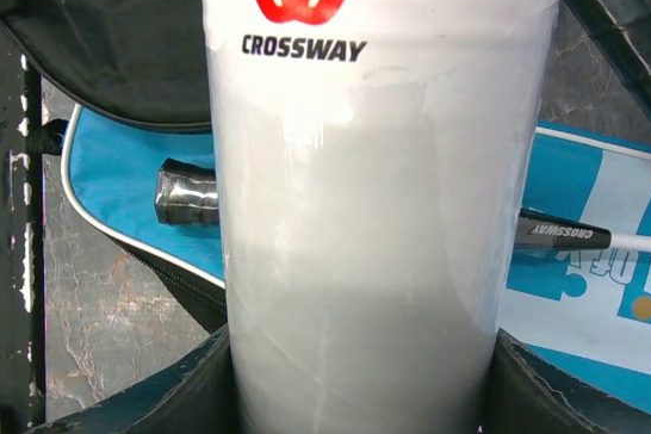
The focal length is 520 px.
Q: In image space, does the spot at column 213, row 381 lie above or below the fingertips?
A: The spot at column 213, row 381 appears below the fingertips in the photo.
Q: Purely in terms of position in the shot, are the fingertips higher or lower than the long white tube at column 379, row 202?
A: In the shot, the fingertips appear lower than the long white tube at column 379, row 202.
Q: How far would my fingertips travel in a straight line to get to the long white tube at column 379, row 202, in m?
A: Estimated at 0.075 meters.
